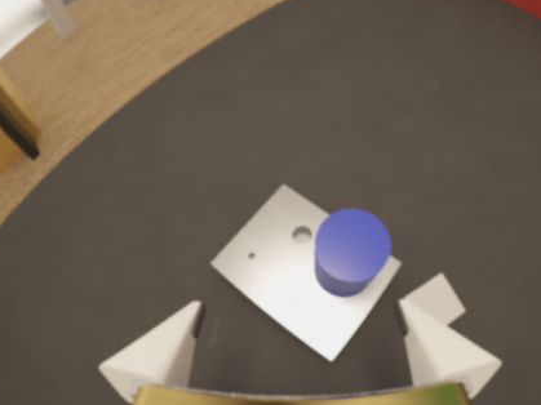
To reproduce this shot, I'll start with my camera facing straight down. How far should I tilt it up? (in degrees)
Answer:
27
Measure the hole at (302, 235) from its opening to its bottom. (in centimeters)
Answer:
1.6
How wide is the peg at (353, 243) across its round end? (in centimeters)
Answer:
4.2
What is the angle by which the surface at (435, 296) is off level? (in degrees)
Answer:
0
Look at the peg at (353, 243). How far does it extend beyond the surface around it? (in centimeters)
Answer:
5.3
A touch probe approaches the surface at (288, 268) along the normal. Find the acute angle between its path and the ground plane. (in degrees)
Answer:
90
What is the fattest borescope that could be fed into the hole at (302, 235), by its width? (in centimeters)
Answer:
1.5
